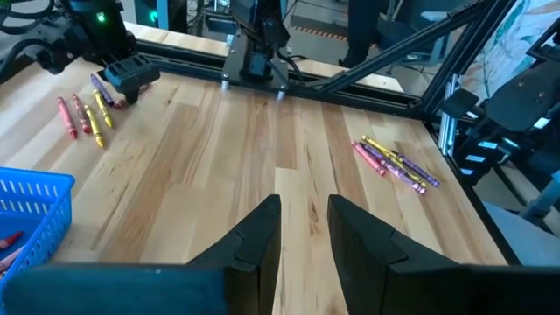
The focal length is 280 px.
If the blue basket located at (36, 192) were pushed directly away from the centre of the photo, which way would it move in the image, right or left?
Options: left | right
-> left
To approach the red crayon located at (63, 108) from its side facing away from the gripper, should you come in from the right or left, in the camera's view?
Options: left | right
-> left
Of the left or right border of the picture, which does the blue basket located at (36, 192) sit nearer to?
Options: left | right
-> left
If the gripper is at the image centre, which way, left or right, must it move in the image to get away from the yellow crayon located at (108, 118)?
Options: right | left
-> right
